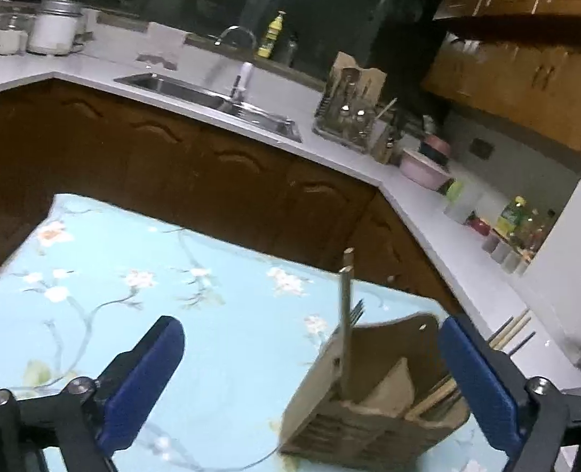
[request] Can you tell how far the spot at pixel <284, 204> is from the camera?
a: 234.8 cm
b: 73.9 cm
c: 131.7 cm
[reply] c
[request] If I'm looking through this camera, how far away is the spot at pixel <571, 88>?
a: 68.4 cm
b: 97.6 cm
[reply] a
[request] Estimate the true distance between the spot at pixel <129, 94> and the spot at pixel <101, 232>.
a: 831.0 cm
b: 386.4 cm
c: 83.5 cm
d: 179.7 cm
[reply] c
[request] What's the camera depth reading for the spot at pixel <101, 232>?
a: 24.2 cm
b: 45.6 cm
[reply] b
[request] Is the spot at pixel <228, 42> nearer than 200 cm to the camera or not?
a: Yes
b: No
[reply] a
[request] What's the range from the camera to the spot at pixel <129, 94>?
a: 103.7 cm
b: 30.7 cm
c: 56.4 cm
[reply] a
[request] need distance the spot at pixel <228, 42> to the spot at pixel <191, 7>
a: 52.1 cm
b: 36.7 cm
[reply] b
